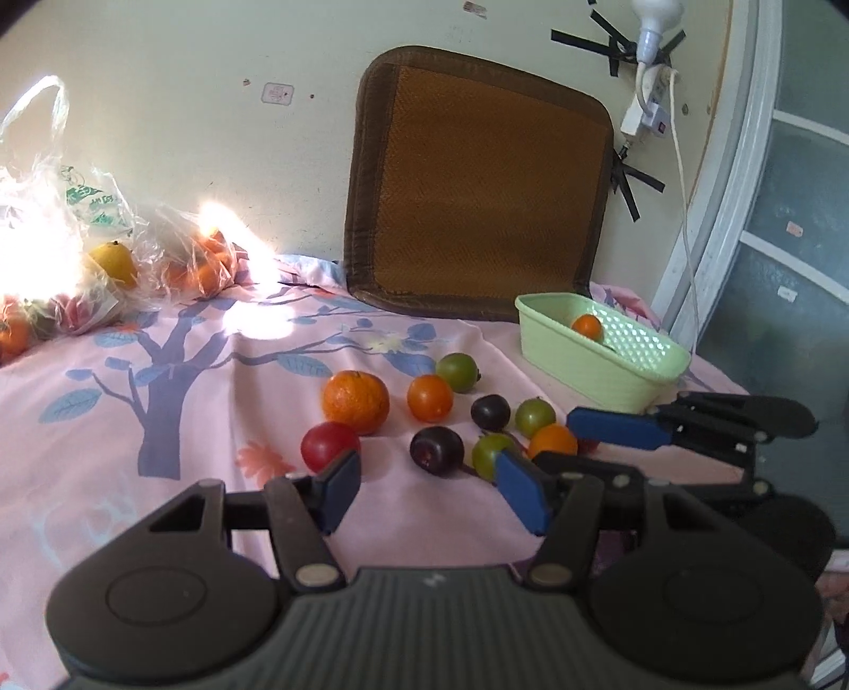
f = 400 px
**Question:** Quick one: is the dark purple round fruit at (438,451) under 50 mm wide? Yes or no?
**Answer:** yes

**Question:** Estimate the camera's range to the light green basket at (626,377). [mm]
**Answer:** 298 mm

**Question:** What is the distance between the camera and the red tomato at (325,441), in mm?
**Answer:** 183 mm

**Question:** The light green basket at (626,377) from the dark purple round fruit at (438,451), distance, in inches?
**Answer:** 7.3 in

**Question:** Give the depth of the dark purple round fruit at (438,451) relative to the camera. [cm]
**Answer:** 20.3 cm

